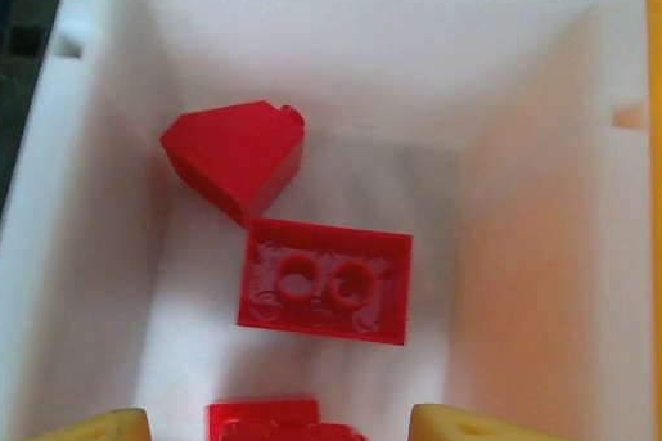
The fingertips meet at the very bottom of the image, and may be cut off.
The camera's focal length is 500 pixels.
(1) Is the white rectangular plastic bin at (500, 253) sitting left or right of the fingertips?
Solution: Right.
(2) What's the along-axis gap between the gripper tips and the white rectangular plastic bin? No need to be exact.
Solution: 52 mm.
